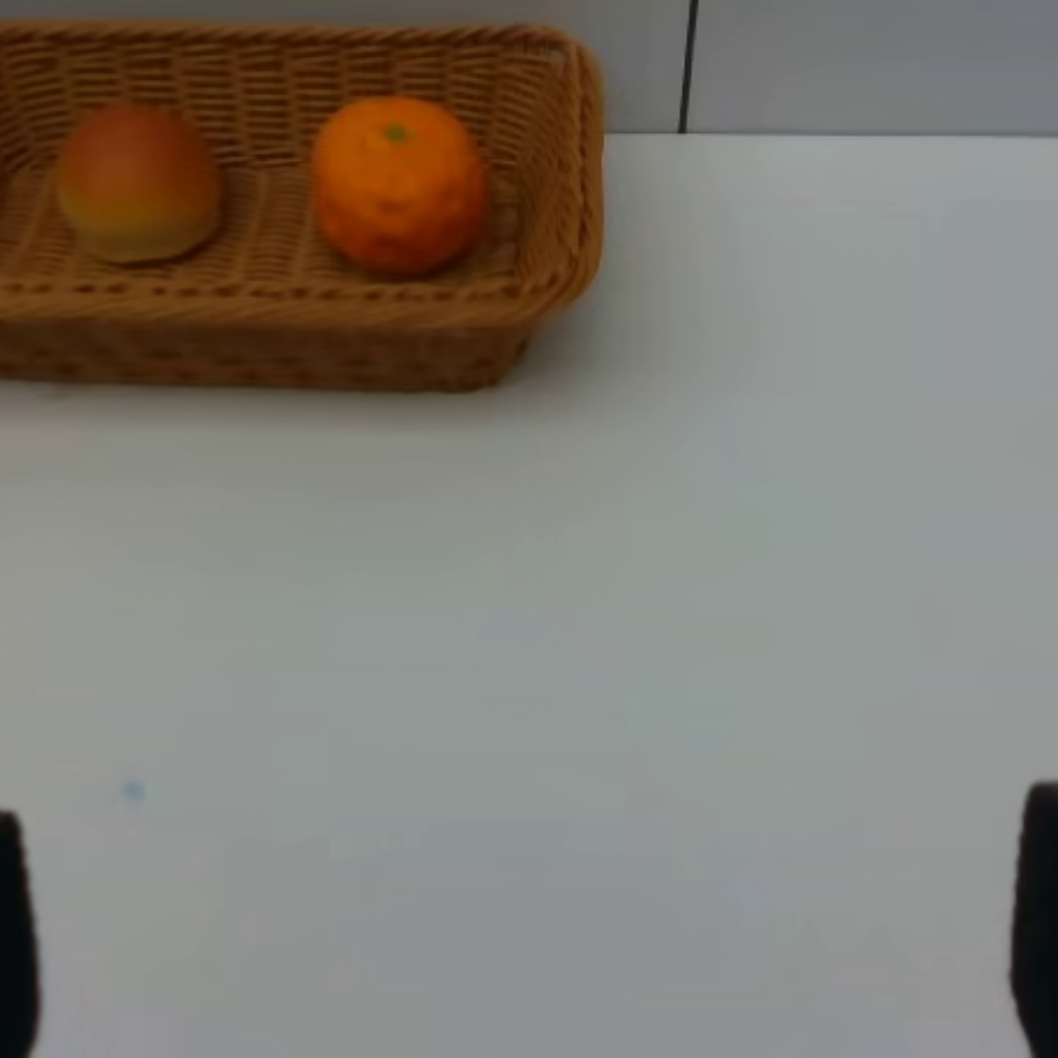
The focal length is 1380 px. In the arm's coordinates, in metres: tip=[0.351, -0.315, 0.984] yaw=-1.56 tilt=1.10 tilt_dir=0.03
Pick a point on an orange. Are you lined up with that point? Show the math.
Orange: pixel (402, 199)
Where the gripper would land if lowered straight down: below the picture
Offset right in the picture ≈ -0.041 m
Offset up in the picture ≈ 0.388 m
Picture right, in the arm's axes = (cos(yaw), sin(yaw)) = (cos(-1.56), sin(-1.56)) = (0.011, -1.000)
Picture up, in the arm's axes = (-sin(yaw), cos(yaw)) = (1.000, 0.011)
Move = offset right × picture right + offset up × picture up = -0.041 × (0.011, -1.000) + 0.388 × (1.000, 0.011) = (0.388, 0.045) m
New position = tip + move = (0.351, -0.315) + (0.388, 0.045) = (0.739, -0.270) m
Distance to move = √(0.388² + 0.045²) = 0.391 m
Lined up (within 0.02 m)? 0.391 ≥ 0.02, so no
